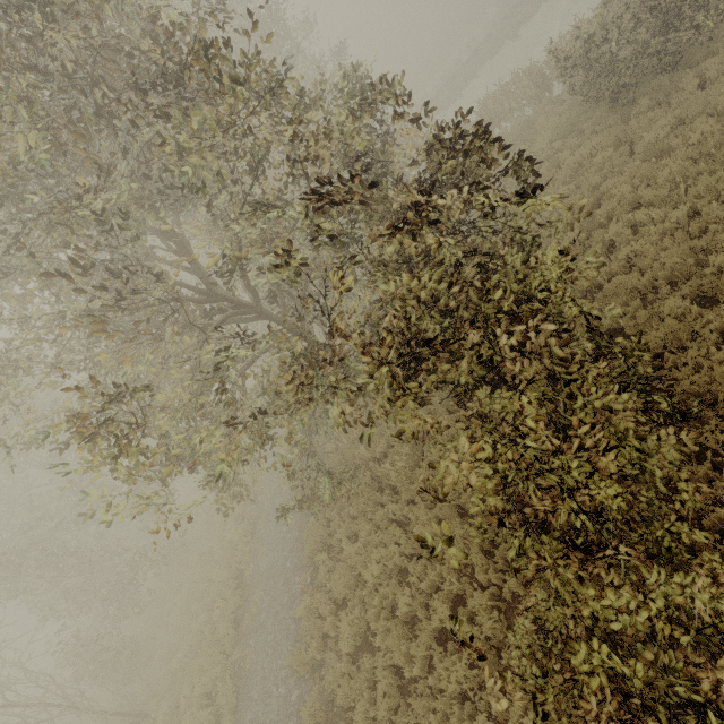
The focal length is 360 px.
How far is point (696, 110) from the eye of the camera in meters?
9.06

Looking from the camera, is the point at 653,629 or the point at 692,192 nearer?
the point at 653,629

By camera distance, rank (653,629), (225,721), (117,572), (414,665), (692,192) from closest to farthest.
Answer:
(653,629)
(414,665)
(692,192)
(225,721)
(117,572)

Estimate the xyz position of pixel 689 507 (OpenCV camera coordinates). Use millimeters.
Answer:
(3539, 1571, 3912)

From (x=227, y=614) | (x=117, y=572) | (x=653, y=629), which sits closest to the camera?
(x=653, y=629)

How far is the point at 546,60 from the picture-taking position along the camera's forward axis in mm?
18266

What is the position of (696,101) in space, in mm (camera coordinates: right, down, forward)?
(8556, -6674, 9266)

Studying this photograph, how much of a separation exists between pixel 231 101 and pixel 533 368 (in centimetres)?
473

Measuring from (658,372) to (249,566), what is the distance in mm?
13638

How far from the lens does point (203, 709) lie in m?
10.5

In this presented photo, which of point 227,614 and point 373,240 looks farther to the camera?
point 227,614

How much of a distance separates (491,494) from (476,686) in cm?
473

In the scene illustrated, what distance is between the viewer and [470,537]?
7.10 metres

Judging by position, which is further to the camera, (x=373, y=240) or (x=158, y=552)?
(x=158, y=552)

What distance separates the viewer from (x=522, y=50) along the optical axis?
27.8 metres

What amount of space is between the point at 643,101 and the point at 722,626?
1410 centimetres

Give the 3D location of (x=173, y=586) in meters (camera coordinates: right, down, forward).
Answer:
(-8.85, 10.55, 17.00)

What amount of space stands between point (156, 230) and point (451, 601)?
978 centimetres

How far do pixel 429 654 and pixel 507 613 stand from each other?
169 centimetres

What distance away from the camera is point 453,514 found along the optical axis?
778 cm

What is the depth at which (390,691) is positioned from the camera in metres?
6.57

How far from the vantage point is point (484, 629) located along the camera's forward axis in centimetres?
584

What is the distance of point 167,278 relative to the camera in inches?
201
